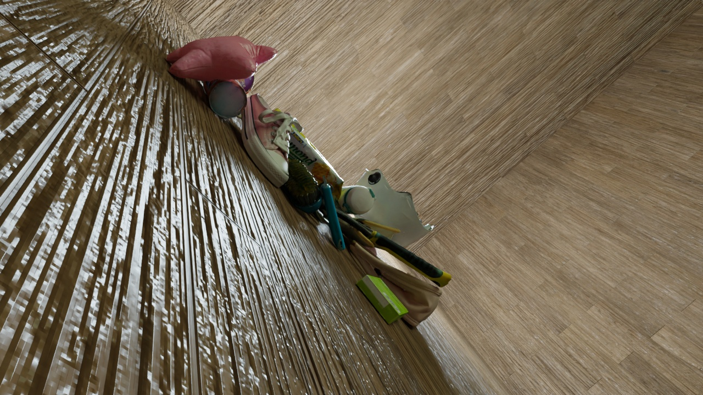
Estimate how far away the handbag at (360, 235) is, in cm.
119.4
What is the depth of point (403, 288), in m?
1.062
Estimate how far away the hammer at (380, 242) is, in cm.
100.1
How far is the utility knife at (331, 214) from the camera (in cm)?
92.3
